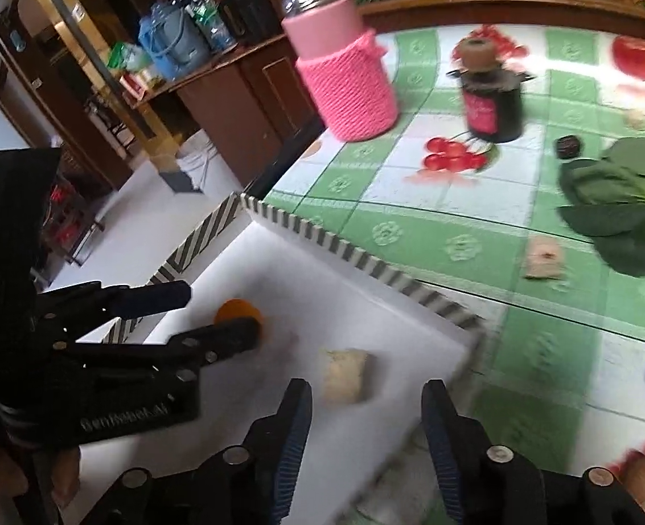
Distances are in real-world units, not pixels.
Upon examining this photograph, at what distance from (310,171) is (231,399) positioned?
230 millimetres

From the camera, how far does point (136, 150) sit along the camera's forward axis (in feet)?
12.149

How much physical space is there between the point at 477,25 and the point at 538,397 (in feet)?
1.300

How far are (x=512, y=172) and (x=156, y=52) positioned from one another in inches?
57.72

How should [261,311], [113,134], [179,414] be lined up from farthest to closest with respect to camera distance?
[113,134]
[261,311]
[179,414]

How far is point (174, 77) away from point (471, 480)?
1.657 m

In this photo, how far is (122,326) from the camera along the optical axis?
0.252 meters

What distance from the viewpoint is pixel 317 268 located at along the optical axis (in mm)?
250

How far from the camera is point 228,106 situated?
1.318 meters

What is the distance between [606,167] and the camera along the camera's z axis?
0.176 meters

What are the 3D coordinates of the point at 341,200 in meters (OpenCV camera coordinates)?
(0.016, -0.053, 0.300)

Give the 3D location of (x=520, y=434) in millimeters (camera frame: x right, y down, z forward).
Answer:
(97, 85, 139)

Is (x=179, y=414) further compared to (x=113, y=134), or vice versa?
(x=113, y=134)

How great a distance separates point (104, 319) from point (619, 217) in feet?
1.058

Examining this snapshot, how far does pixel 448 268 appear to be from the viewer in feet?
0.704

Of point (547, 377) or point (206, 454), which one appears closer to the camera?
point (547, 377)

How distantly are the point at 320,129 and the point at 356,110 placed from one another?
8.8cm

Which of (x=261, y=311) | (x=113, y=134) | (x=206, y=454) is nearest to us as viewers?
(x=206, y=454)

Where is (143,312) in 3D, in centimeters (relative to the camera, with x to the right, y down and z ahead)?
(-11.5, 2.8, 20.1)

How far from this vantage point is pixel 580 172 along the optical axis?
0.609 ft

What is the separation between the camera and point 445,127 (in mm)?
312

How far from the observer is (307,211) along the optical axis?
30.7 cm

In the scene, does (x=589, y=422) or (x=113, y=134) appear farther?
(x=113, y=134)
